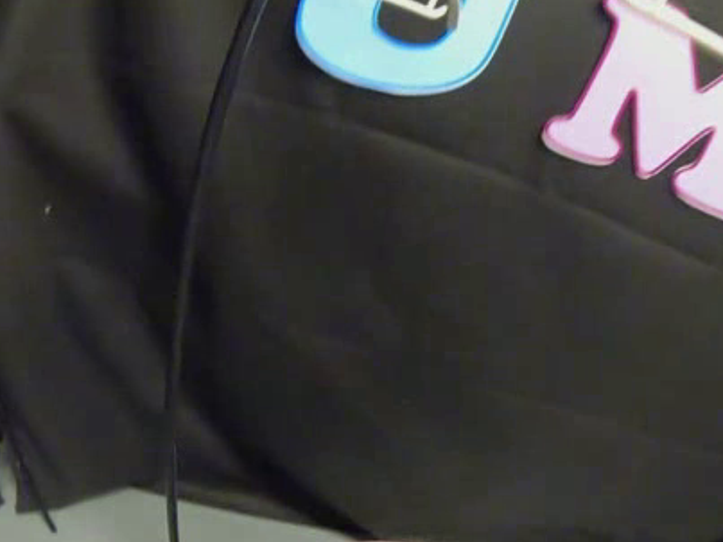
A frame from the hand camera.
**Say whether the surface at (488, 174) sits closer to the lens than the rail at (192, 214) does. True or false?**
false

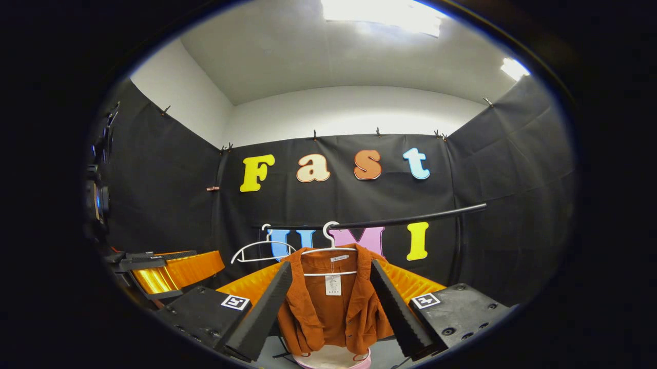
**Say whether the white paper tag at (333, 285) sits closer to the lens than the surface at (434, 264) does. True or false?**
true

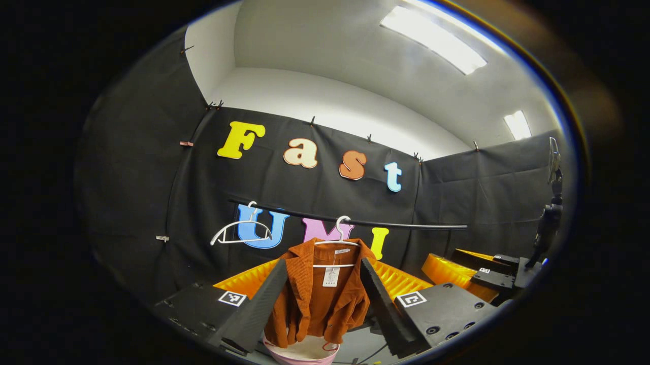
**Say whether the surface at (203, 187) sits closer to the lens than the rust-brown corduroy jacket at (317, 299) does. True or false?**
false

